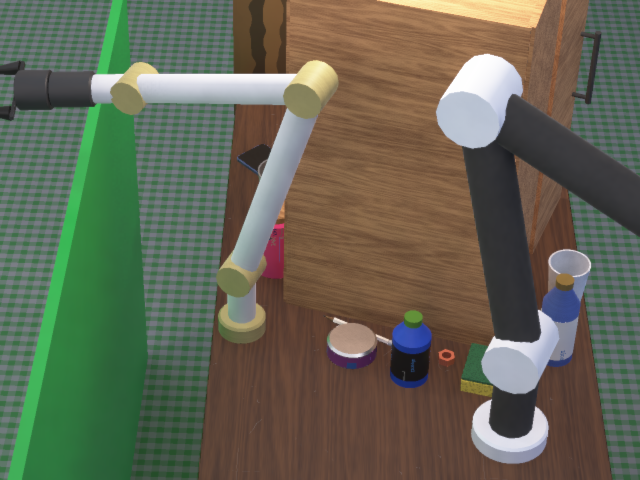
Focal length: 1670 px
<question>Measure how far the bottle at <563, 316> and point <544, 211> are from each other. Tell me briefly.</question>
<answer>Measured point to point, the bottle at <563, 316> and point <544, 211> are 0.35 metres apart.</answer>
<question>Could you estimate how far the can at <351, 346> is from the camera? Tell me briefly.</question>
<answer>Along the camera's viewing axis, the can at <351, 346> is 2.80 metres out.</answer>
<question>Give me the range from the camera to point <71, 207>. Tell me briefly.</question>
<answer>From the viewpoint of this photo, point <71, 207> is 2.81 metres away.</answer>
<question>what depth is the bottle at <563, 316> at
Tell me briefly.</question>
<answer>In this image, the depth of the bottle at <563, 316> is roughly 2.75 metres.</answer>
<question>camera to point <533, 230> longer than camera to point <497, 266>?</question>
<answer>yes</answer>
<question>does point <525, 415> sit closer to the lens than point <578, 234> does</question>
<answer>yes</answer>
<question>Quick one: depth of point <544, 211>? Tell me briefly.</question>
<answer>The estimated depth of point <544, 211> from the camera is 3.05 metres.</answer>
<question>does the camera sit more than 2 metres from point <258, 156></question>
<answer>yes</answer>
